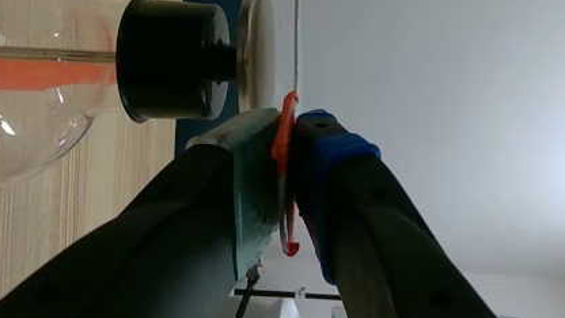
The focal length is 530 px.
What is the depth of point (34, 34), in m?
0.146
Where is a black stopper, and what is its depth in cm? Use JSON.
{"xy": [175, 56], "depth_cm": 15.0}
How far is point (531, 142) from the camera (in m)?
1.650
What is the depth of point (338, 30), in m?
1.323
